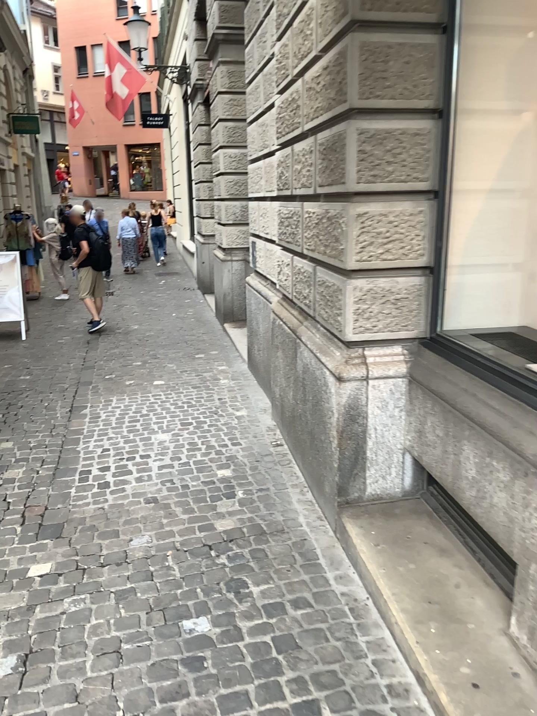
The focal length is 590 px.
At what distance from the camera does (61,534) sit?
291cm

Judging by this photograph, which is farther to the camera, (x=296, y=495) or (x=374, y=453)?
(x=296, y=495)

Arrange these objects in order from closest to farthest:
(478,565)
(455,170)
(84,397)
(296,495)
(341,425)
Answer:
(478,565) < (455,170) < (341,425) < (296,495) < (84,397)

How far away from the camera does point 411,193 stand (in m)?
2.45

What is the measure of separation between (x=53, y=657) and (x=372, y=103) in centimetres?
240

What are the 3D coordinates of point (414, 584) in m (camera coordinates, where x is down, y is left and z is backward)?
(0.86, -0.54, -2.17)

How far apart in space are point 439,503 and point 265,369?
2.14 meters

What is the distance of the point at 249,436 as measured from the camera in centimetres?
405

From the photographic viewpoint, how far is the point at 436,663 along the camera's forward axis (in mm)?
1833

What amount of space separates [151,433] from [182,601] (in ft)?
6.30

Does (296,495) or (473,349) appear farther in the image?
(296,495)

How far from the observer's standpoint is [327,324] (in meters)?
2.94

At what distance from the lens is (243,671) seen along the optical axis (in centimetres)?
196

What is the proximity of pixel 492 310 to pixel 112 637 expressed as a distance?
2.12 m

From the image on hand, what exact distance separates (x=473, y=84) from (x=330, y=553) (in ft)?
6.91

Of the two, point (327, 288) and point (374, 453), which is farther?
point (327, 288)

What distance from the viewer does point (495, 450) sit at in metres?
1.97

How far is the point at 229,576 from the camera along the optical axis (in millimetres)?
2492

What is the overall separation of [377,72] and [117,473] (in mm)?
2581

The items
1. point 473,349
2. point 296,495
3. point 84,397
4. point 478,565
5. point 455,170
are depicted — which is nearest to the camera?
point 478,565

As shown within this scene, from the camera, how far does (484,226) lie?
2693 mm

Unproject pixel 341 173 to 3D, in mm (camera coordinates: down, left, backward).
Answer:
(-791, -331, -2660)

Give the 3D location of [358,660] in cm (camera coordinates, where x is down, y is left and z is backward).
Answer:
(103, -30, -198)
